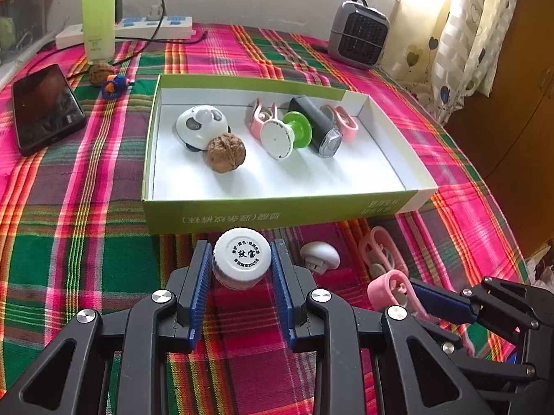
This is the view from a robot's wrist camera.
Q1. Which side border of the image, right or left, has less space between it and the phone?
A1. left

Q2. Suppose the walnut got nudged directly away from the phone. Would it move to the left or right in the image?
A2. right

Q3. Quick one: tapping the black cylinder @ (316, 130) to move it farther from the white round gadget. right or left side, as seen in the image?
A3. left

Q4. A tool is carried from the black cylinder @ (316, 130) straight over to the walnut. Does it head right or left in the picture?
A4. left

